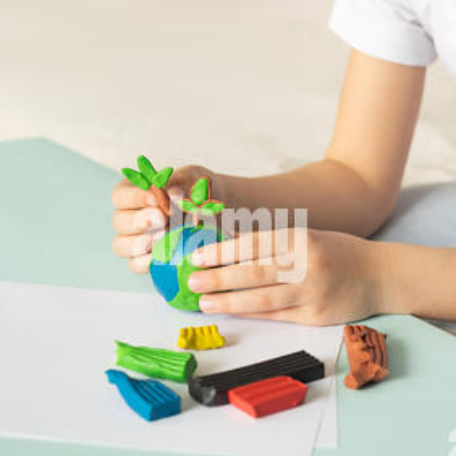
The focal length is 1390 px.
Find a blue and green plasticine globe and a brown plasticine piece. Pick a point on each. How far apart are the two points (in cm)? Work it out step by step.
Blue and green plasticine globe: pixel (180, 264), depth ≈ 87.7 cm
Brown plasticine piece: pixel (364, 356), depth ≈ 81.2 cm
Gap in the image plane ≈ 12.2 cm
Depth gap = 87.7 − 81.2 = 6.5 cm
Straight-line distance = √(gap in the image plane² + depth gap²) = √(12.2² + 6.5²) = 13.8 cm
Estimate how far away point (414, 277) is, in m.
0.902
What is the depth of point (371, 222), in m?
1.081
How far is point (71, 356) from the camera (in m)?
0.826
